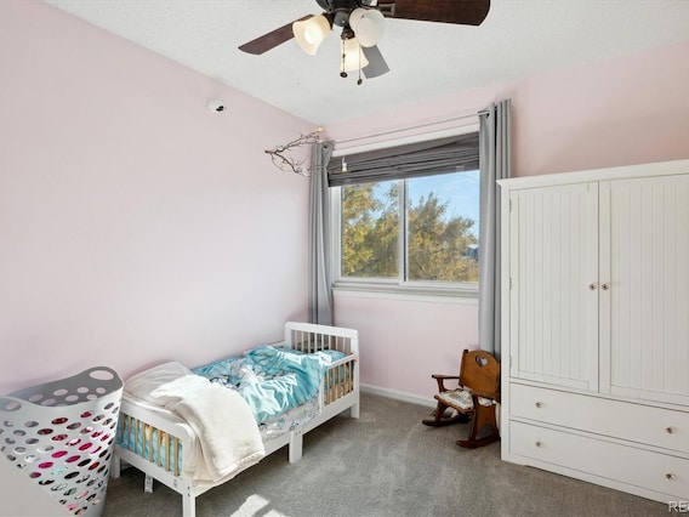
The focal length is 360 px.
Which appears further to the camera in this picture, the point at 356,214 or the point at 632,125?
the point at 356,214

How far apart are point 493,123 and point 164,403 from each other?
276 centimetres

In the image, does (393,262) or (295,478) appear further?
(393,262)

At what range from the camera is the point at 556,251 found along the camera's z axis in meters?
2.11

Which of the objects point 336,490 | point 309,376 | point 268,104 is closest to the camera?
point 336,490

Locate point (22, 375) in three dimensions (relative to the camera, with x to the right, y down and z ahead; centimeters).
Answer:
(-159, 58, 187)

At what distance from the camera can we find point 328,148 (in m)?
3.52

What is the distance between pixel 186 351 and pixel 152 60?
6.27 feet

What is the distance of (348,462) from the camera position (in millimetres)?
2270

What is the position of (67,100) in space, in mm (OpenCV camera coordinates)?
(-1479, -847, 2014)

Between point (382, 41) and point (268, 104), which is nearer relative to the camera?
point (382, 41)

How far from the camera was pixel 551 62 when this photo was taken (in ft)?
7.86

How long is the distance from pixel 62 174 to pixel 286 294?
185 centimetres

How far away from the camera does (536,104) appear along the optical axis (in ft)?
8.47

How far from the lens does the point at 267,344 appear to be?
316 cm

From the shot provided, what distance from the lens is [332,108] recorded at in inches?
127

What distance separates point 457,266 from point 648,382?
1473 mm

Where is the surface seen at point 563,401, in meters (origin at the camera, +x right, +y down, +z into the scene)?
(1.28, 0.83, 2.08)

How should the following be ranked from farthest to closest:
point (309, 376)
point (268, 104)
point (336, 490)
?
1. point (268, 104)
2. point (309, 376)
3. point (336, 490)

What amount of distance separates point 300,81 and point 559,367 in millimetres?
2599

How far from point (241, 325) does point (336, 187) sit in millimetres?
1643

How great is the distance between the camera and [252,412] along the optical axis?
2.04 m

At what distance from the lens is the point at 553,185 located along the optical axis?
2107 millimetres
